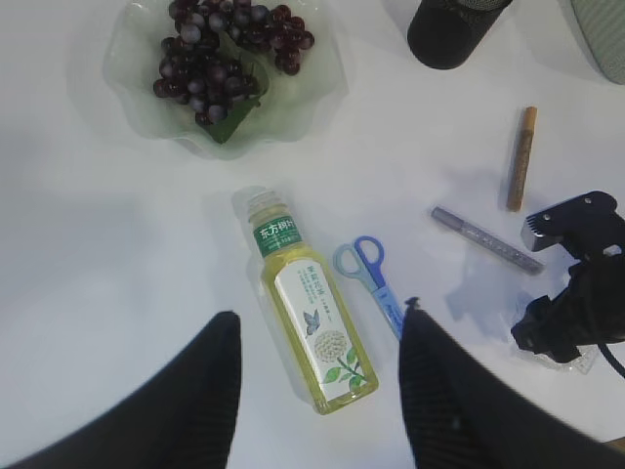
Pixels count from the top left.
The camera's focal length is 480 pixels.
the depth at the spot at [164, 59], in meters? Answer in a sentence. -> The spot at [164, 59] appears at a camera distance of 0.478 m.
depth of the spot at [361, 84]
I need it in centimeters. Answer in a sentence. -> The camera is separated from the spot at [361, 84] by 55.0 cm.
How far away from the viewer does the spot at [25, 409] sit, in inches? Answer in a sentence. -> Relative to the camera, the spot at [25, 409] sits at a depth of 16.7 in.
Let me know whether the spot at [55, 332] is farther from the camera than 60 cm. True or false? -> false
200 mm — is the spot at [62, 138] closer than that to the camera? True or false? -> false
